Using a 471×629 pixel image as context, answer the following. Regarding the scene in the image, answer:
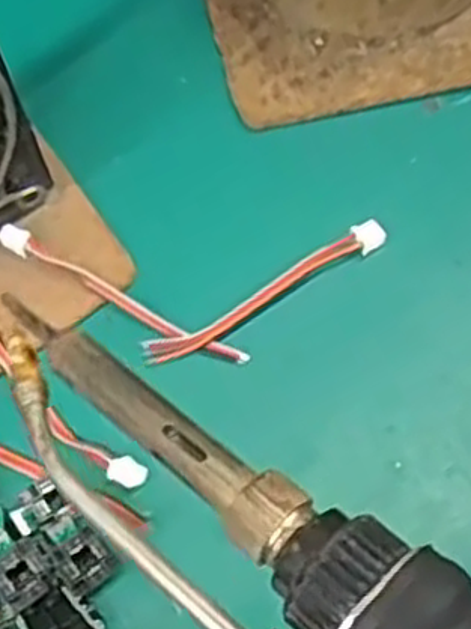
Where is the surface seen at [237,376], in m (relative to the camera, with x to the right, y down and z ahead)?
(0.000, 0.017, 0.277)

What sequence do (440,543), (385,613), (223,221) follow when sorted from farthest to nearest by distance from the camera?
(223,221) > (440,543) > (385,613)

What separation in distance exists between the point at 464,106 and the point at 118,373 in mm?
183

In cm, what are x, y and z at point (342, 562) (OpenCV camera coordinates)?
(1.5, 3.4, 13.6)

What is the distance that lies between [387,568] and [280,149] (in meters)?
0.183

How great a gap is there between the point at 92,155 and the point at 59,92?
2.4 cm

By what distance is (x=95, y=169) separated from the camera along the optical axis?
11.68 inches

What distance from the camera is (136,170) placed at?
0.974 feet

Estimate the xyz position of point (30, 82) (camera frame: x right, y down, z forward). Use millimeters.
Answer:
(-61, -69, 308)

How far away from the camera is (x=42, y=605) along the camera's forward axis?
242 mm

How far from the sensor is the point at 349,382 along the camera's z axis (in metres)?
0.277

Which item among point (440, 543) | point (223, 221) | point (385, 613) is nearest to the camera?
point (385, 613)

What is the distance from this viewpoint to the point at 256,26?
31.2 centimetres

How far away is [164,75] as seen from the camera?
0.308 metres

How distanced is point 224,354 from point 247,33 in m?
0.101

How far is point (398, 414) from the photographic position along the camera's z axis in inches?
10.76

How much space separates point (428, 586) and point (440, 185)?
0.594 feet

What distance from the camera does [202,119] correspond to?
0.303 m

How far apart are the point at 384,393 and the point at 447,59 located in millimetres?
105

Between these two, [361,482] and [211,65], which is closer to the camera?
[361,482]

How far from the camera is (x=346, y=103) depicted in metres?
0.303

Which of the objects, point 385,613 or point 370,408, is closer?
point 385,613

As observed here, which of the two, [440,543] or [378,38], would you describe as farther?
[378,38]
